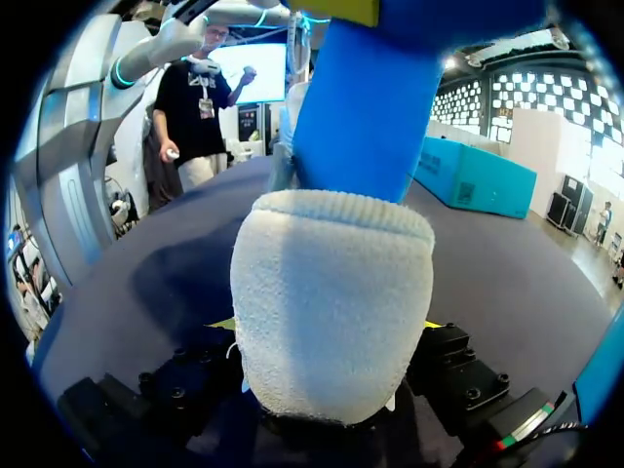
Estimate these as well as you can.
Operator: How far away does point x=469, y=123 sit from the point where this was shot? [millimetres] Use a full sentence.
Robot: The range from the camera to point x=469, y=123 is 4524 millimetres.
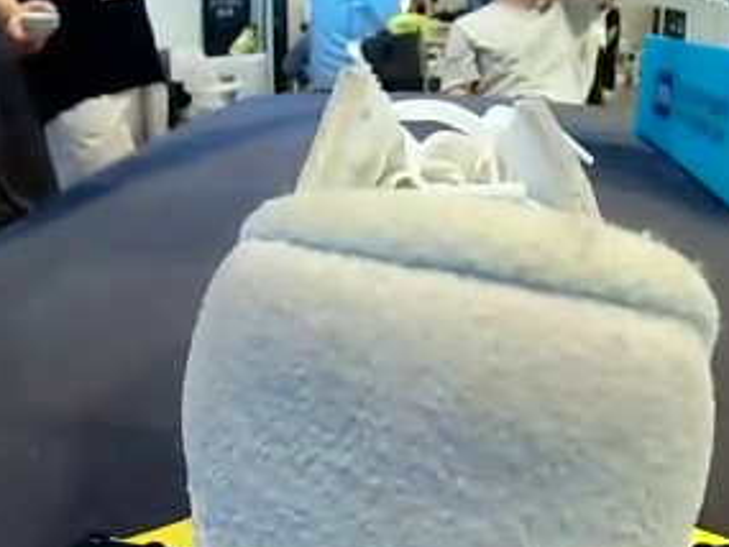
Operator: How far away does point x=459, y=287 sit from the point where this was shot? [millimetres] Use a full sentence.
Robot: The range from the camera to point x=459, y=287 is 53 millimetres.
